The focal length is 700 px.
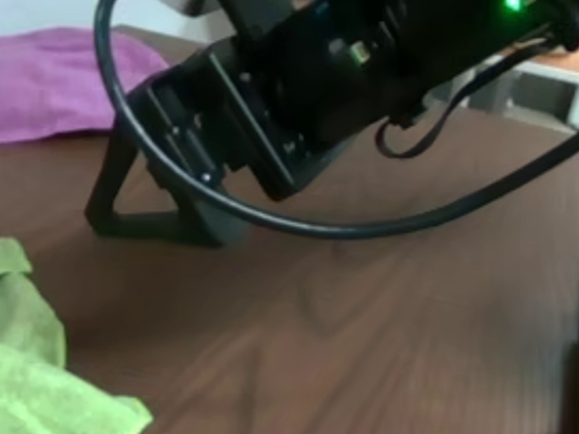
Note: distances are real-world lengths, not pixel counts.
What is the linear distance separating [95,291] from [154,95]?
0.864ft

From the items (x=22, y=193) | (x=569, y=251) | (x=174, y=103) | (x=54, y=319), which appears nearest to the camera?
(x=174, y=103)

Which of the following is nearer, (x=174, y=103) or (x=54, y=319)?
(x=174, y=103)

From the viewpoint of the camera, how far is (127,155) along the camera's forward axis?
27.1 centimetres

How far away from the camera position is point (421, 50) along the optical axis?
9.75 inches

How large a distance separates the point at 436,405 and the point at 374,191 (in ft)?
0.968

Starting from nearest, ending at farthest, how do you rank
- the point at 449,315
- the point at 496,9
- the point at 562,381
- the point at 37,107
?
1. the point at 496,9
2. the point at 562,381
3. the point at 449,315
4. the point at 37,107

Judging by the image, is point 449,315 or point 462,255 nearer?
point 449,315

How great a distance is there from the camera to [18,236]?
20.87 inches

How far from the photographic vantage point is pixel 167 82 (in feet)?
0.850

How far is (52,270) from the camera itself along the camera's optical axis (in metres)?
0.497

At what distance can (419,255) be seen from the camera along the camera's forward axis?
59.1cm

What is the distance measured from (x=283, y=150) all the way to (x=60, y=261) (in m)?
0.299

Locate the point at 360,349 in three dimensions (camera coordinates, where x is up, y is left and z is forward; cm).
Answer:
(-8.8, -4.7, 46.9)

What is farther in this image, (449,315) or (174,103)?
(449,315)

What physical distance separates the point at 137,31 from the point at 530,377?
2.783 ft

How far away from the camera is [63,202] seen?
0.586 m

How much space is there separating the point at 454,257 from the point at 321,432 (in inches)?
9.80

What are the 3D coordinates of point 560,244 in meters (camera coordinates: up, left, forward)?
(-0.025, -0.249, 0.645)

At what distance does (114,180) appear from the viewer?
0.284 metres

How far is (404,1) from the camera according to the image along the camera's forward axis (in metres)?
0.243

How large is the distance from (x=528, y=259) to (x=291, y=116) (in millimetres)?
404

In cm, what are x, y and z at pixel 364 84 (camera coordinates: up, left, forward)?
(4.9, -2.8, 25.7)
